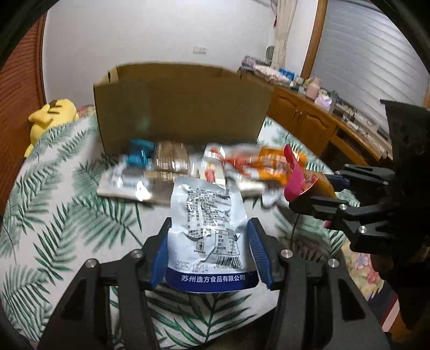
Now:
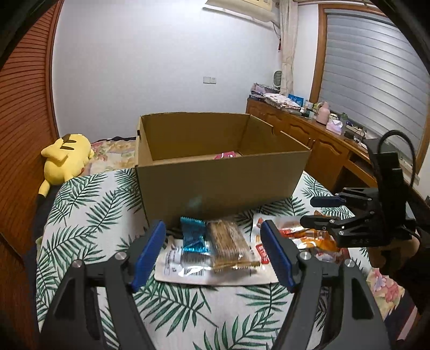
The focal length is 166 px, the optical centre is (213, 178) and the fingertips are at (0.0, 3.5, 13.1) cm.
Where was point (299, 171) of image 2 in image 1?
[262, 112]
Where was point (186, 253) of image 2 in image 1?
[127, 167]
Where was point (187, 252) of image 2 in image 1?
[129, 165]
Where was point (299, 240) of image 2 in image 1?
[255, 170]
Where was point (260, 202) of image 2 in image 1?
[219, 138]
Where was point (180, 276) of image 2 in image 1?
[118, 188]
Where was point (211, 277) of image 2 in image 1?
[148, 192]
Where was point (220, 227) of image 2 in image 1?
[166, 145]
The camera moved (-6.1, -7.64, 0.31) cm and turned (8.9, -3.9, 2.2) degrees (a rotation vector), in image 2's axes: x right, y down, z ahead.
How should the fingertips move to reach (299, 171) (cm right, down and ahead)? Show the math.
Same point in image 1: (262, 112)
Lens distortion: too large to triangulate
Depth by eye ≈ 29.9 cm
Right of the camera ≈ 17.1 cm
Down from the camera ≈ -1.4 cm
Offset = (right, down, depth) - fingertips = (17.1, -1.4, 29.9) - (0.0, 3.5, 13.1) = (17.1, -4.9, 16.8) cm
Between the fingers? no
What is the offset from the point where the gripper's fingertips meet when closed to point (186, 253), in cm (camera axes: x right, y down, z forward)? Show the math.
Same point in image 1: (127, 167)
Lens distortion: too large to triangulate
Depth by eye ≈ 19.5 cm
Right of the camera ≈ -3.5 cm
Down from the camera ≈ 9.6 cm
Offset = (right, down, depth) - fingertips = (-3.5, 9.6, 19.5) - (0.0, 3.5, 13.1) = (-3.5, 6.1, 6.4) cm
Between the fingers? no
